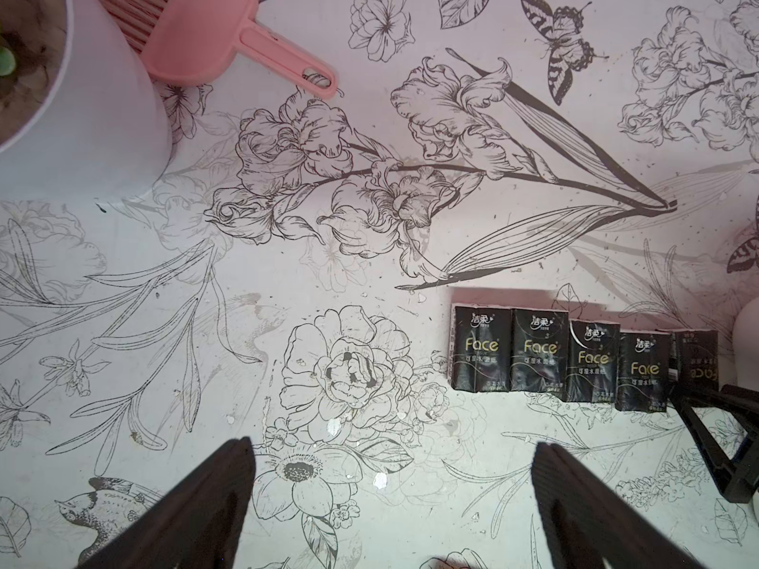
Input: Estimate the camera's range to the black packet at column 538, row 326. A rough figure will do.
Output: I'd say 253 mm.
Input: The pink scoop: offset from the fingertips, in the hand frame? A rough figure will do.
Output: The fingertips need to go 148 mm to the left, 137 mm up and 236 mm forward.
Input: For alignment with the round white plant pot at column 92, row 145, would you move the gripper left or right?
Output: I'm going with left.
Input: What's the horizontal offset of the black packet at column 538, row 326 from the tool tip in this view? A rough figure will do.
Output: Should be 111 mm to the right.
Input: wrist camera vertical offset from the gripper's centerline to the round white plant pot at column 92, row 145
A rough figure will do.
Output: A correction of 71 mm up.
